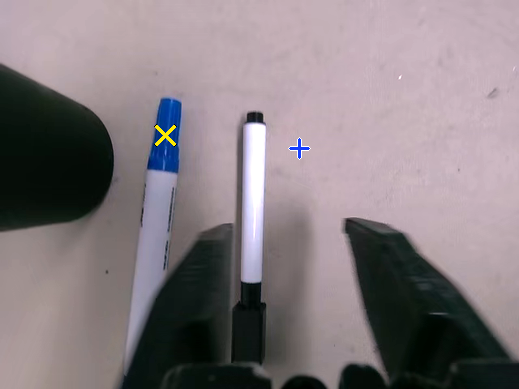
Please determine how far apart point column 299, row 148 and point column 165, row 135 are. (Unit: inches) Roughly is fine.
About 2 in.
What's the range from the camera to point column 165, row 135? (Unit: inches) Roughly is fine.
5 in or so.
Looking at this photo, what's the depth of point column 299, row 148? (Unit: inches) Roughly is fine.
Roughly 5 in from the viewpoint.
